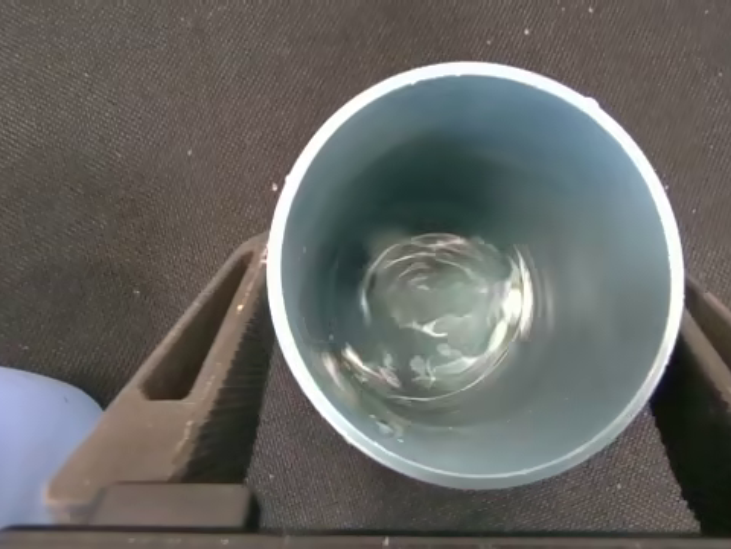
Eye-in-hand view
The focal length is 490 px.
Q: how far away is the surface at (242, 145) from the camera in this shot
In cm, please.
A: ~18.7 cm
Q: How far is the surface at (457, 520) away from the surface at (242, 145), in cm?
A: ~15.5 cm
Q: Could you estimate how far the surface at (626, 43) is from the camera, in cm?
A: ~18.7 cm
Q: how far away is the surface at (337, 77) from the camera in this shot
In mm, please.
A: ~188 mm
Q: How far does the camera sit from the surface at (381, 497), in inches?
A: ~6.7 in
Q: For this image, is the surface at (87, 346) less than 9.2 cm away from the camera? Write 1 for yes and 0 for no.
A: 0
